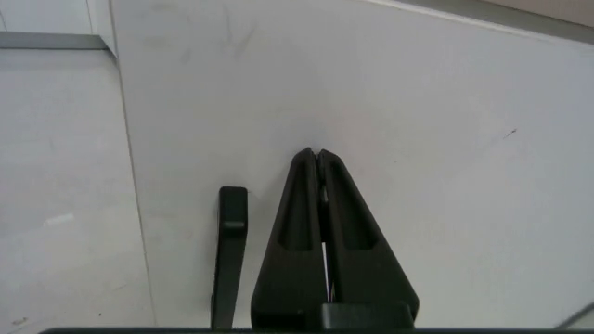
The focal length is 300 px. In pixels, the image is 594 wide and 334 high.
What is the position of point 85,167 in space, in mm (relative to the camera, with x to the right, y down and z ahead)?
(-724, -1, 1022)

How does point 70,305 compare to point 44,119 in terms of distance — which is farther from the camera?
point 44,119

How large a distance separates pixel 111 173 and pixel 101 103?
1.646ft

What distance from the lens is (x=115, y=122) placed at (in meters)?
1.250

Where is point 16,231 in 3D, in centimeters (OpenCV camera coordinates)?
(-74.4, 16.9, 78.8)

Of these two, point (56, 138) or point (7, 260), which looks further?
point (56, 138)

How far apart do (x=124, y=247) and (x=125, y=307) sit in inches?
6.97

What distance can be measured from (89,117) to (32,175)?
0.378m

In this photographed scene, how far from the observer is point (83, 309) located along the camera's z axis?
0.670 m

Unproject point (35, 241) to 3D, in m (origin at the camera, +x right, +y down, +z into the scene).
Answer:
(-0.681, 0.193, 0.774)

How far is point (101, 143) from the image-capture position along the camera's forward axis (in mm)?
1138

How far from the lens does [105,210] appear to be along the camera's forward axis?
895 mm

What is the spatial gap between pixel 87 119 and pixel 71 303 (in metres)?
0.830

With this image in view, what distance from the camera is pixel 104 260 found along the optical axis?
769 mm

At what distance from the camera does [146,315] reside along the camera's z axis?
0.678 m

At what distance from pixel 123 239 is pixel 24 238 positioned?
0.239 meters

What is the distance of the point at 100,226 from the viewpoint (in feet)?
2.776

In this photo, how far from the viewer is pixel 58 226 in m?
0.821

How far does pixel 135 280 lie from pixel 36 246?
281mm

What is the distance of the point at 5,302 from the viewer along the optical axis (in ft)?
2.138
